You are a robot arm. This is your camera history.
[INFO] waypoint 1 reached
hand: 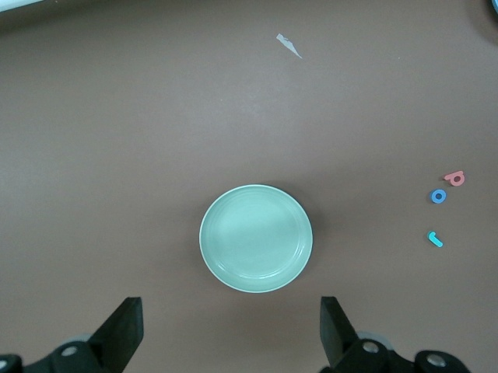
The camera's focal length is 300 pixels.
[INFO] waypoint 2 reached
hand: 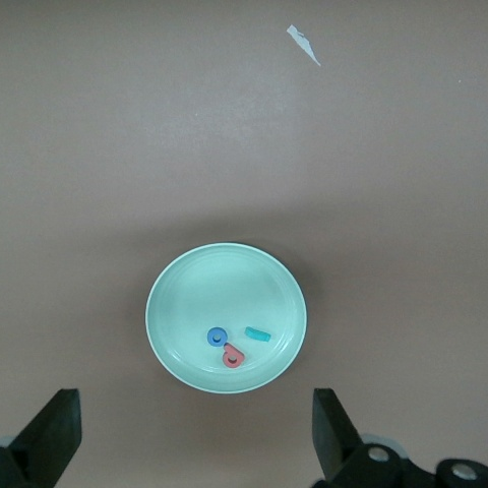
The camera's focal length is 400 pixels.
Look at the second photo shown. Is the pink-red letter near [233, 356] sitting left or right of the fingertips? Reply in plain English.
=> To reach the pink-red letter near [233, 356], the hand has to go right.
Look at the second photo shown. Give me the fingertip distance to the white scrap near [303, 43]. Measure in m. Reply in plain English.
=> The gap from the gripper tips to the white scrap near [303, 43] is around 0.416 metres.
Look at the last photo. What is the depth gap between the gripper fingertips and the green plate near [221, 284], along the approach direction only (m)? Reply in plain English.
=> Along the tool axis, the green plate near [221, 284] sits beyond the tool tip by 0.332 metres.
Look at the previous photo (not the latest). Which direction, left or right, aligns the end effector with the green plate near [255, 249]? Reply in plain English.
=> Aligning the TCP with the green plate near [255, 249] requires a shift to the right.
